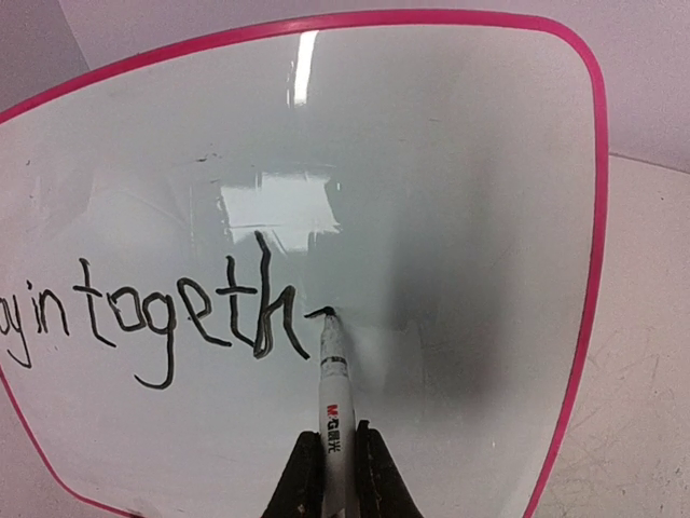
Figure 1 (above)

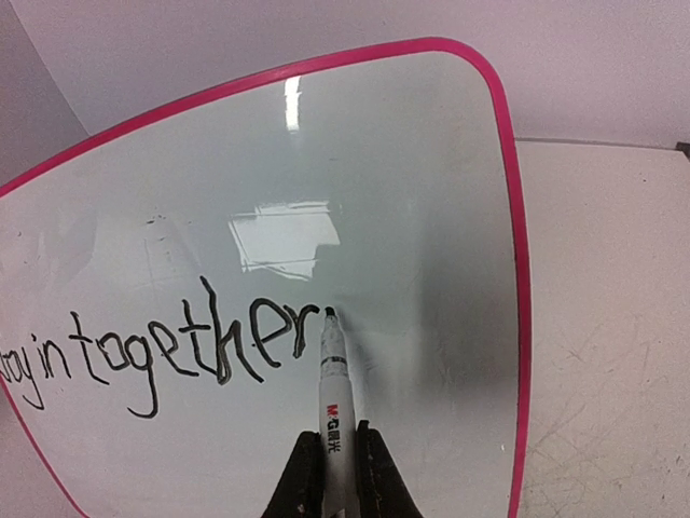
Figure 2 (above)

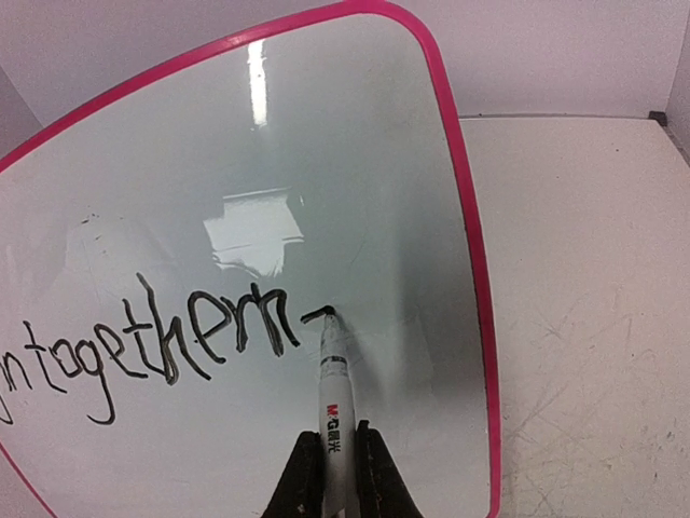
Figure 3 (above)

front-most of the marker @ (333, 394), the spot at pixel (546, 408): The marker @ (333, 394)
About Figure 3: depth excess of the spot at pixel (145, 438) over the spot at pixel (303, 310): 2.3 cm
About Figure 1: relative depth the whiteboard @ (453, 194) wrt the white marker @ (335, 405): 2.7 cm
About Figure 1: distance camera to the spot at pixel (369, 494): 6.3 cm
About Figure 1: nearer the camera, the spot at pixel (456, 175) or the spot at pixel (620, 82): The spot at pixel (456, 175)
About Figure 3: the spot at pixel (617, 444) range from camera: 19.3 cm
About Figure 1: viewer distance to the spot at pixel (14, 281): 15.5 cm
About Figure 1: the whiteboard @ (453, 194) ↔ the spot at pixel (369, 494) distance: 9.8 cm
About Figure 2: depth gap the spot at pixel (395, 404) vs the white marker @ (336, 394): 5.8 cm
